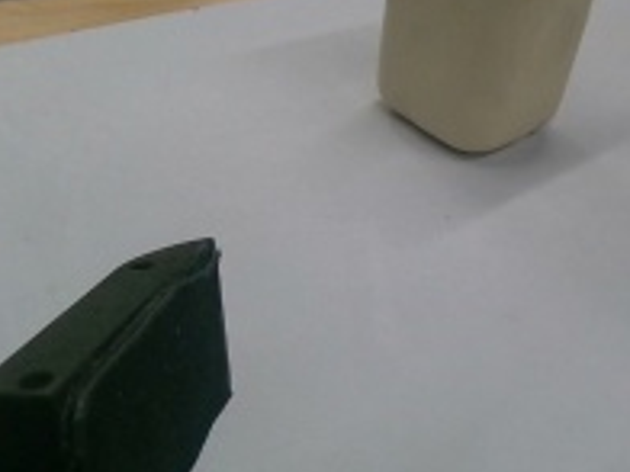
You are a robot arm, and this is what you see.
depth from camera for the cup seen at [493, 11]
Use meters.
Around 0.297 m.
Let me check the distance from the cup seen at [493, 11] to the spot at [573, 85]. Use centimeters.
Around 15.3 cm.
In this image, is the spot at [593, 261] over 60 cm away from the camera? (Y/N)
N.
